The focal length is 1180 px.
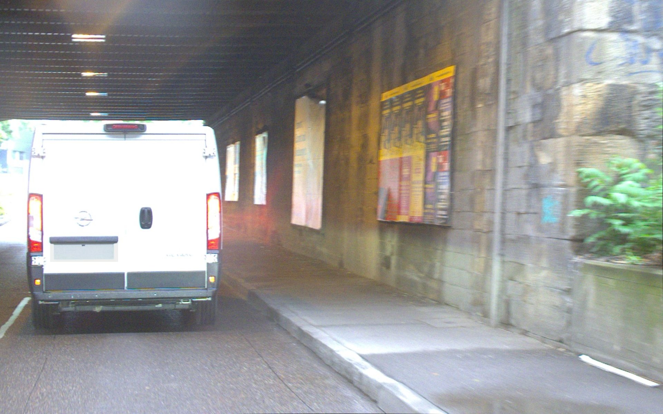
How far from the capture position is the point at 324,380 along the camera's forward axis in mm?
9802

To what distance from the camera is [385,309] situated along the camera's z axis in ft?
46.3

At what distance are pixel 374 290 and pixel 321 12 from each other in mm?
6477

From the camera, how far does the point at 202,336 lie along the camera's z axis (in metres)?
12.4

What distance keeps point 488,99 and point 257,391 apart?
15.1 feet

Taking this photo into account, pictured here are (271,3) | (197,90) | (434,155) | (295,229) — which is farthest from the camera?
(197,90)

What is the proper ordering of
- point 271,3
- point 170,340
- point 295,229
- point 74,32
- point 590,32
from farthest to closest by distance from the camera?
point 295,229
point 74,32
point 271,3
point 170,340
point 590,32

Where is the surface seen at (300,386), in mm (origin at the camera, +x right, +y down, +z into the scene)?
(-232, 1486, 9618)

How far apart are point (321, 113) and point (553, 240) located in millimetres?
12348

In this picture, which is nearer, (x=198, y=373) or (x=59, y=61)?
(x=198, y=373)

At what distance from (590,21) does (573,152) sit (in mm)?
1111

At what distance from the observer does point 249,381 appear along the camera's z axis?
985 centimetres

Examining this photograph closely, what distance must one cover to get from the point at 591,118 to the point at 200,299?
4.46 m

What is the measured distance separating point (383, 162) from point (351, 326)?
17.7ft

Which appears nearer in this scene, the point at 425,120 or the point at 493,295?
the point at 493,295

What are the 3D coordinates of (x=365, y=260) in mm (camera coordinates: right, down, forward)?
(569, 893, 18336)

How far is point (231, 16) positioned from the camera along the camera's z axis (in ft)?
67.7

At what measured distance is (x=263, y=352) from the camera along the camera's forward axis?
11.6 metres

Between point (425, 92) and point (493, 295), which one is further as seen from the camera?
point (425, 92)

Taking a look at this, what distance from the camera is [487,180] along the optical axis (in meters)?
12.4

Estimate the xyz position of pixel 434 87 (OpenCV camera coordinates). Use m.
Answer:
(1.30, -1.41, 14.57)

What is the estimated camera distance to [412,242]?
1544cm

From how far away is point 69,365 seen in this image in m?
11.0
